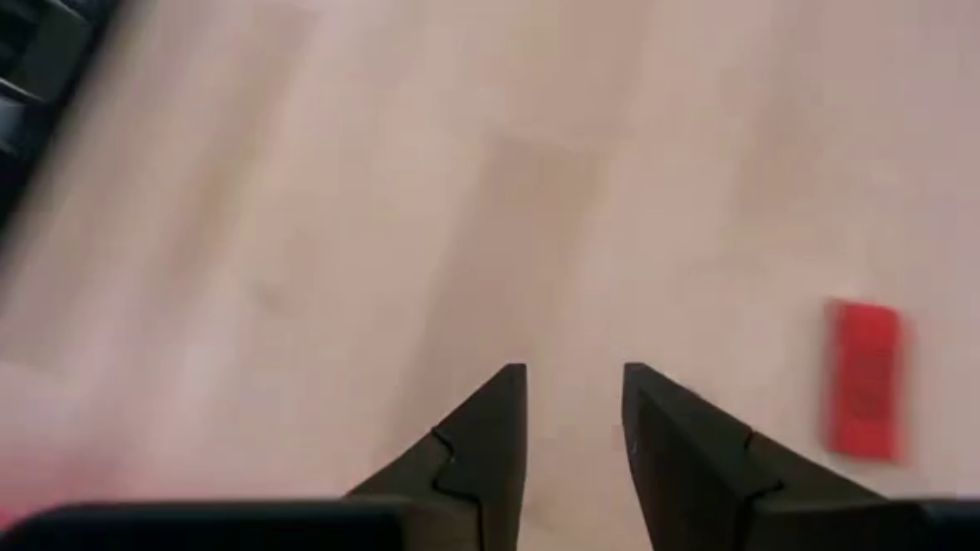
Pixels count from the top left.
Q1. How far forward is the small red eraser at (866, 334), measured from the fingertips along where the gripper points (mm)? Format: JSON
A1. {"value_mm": 61}

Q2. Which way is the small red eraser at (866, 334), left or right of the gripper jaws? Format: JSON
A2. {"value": "right"}

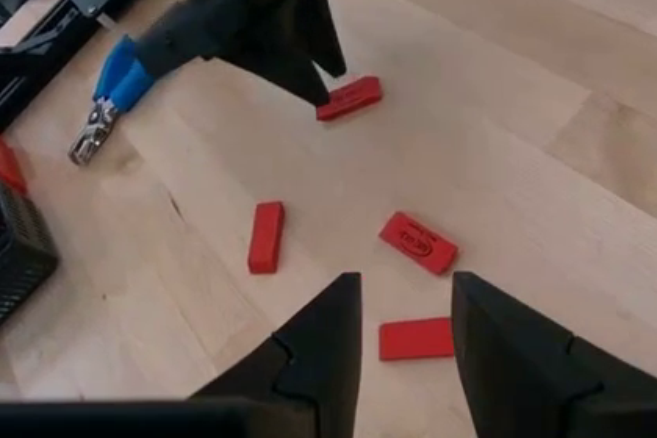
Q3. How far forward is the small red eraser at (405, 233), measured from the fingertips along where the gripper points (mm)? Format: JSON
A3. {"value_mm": 185}

